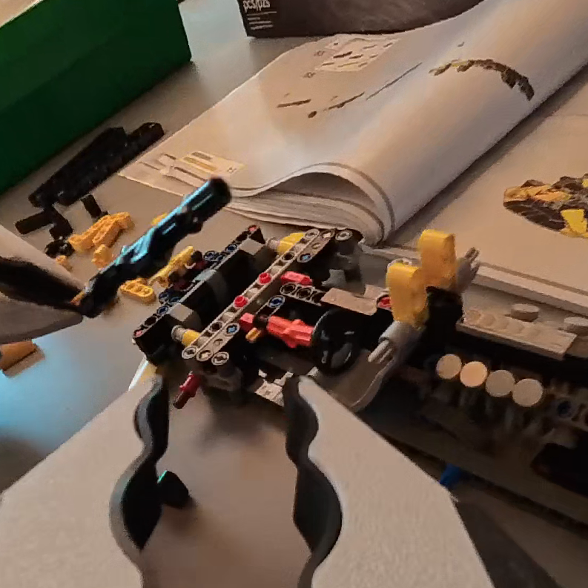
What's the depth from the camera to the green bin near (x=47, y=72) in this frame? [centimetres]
roughly 54.8 centimetres
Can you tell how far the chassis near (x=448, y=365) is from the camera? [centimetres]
roughly 18.5 centimetres
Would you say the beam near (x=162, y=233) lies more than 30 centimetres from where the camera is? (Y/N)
N
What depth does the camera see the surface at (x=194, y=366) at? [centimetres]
roughly 24.6 centimetres
